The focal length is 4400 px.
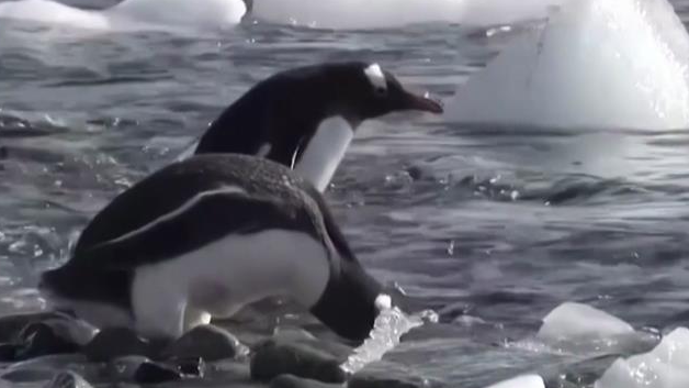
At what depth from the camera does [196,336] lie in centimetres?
804

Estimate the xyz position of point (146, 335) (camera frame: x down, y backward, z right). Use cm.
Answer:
(26, -813, -37)

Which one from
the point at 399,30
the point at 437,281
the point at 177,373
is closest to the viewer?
the point at 177,373

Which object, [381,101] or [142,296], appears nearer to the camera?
[142,296]

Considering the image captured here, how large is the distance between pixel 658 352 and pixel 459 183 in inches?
150

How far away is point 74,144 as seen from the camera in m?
12.4

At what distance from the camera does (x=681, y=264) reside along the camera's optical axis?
9.65 m

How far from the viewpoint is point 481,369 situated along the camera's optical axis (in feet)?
26.0

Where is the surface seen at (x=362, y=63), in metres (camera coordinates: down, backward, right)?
(-0.33, -10.97, 0.05)

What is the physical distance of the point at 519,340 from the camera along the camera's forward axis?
8399 millimetres

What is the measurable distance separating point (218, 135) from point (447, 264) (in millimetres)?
968

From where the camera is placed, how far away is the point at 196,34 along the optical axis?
1645 centimetres

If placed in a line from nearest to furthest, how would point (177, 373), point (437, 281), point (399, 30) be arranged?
1. point (177, 373)
2. point (437, 281)
3. point (399, 30)

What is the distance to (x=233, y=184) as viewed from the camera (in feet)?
27.0

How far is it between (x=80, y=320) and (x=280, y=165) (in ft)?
1.66

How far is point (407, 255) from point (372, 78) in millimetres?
1041

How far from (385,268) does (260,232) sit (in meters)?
1.48

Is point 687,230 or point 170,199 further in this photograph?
point 687,230

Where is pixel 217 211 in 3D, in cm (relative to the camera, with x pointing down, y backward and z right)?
(3, -812, -23)

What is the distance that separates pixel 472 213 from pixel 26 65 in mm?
4777

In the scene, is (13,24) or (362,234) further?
(13,24)

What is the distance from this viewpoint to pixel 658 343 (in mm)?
8054

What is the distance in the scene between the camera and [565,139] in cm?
1253
